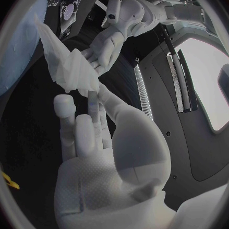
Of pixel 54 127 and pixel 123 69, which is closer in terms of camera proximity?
pixel 54 127

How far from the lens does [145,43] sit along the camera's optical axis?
2.042 metres

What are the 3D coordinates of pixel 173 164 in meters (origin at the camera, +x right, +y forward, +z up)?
(1.015, 0.828, -0.688)

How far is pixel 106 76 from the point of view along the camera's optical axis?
40.65 inches

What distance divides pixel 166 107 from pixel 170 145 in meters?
0.630

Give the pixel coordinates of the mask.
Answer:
(65, 64)

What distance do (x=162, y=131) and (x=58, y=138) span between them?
1.575 meters

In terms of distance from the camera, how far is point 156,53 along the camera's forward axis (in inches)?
76.36

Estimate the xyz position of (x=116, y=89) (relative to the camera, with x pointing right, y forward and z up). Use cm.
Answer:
(4.2, 112.1, 32.2)

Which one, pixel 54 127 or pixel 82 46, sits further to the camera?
pixel 82 46

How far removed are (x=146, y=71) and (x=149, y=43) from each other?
1.049 meters

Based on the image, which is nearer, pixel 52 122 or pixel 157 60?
pixel 52 122

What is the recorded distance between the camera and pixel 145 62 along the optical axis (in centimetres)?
227.7

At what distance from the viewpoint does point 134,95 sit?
1606 mm

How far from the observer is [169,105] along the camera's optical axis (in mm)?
1209

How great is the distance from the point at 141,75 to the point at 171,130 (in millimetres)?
1782

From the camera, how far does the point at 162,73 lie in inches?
60.83

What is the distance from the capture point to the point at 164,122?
120.5 centimetres
